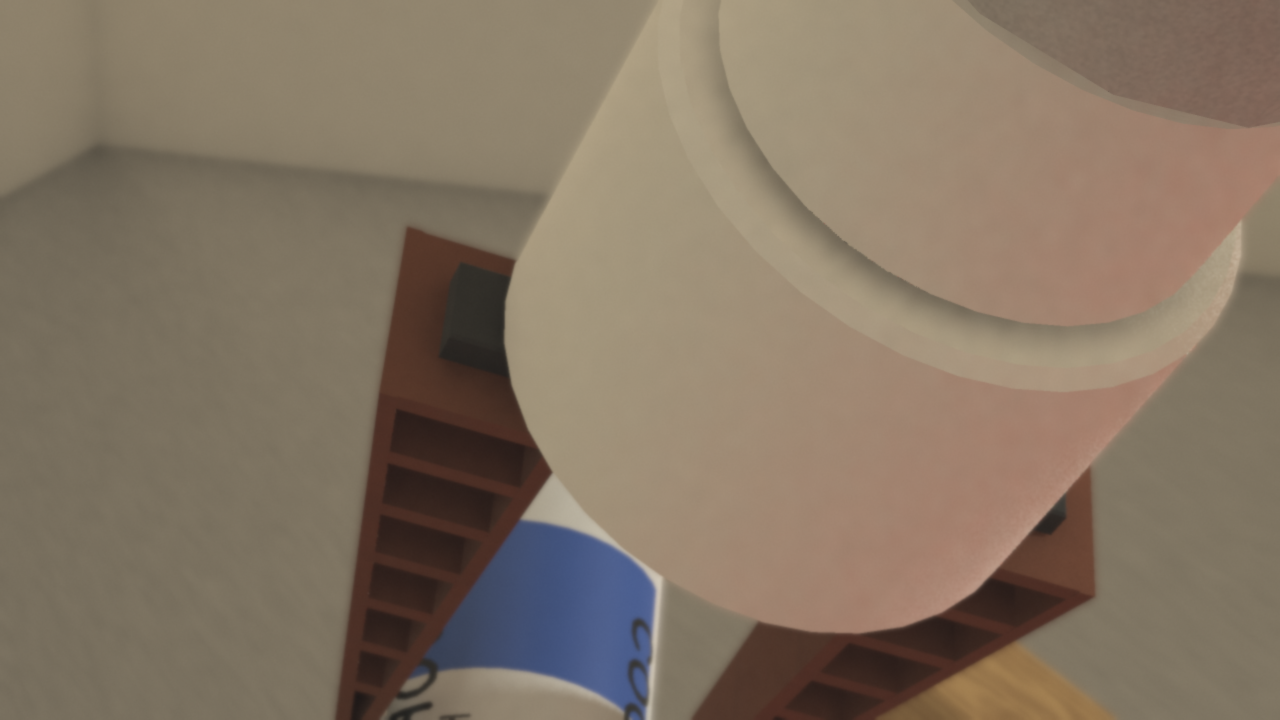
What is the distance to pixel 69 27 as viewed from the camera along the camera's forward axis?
429.4 centimetres

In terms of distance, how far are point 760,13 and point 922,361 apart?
46mm

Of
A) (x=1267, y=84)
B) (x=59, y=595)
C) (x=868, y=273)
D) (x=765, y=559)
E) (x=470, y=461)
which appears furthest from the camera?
(x=59, y=595)

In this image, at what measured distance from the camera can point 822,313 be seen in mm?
324

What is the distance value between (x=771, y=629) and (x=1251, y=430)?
9.891 feet

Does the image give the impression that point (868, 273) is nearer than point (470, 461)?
Yes

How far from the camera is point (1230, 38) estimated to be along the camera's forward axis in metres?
0.28

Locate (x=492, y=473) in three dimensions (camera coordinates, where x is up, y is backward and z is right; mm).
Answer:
(-17, -396, -21)

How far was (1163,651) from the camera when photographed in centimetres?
279.0

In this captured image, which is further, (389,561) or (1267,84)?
(389,561)

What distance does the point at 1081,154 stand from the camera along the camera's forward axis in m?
0.30

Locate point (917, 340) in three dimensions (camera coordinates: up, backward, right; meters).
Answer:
(0.002, -0.323, 0.033)

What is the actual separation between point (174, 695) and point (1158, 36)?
2.44m

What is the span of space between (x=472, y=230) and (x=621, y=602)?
358.1 centimetres

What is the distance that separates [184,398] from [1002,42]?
10.325ft

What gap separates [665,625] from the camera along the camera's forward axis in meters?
2.82

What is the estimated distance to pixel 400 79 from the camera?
4.25 m

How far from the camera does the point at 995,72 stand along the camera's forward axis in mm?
298

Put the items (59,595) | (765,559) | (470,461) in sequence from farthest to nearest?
(59,595)
(470,461)
(765,559)

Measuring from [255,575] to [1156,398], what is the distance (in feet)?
4.02

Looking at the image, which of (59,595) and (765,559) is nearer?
(765,559)

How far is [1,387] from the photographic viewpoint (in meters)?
3.40

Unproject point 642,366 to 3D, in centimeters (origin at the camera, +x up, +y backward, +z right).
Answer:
(-0.1, -34.8, 0.0)
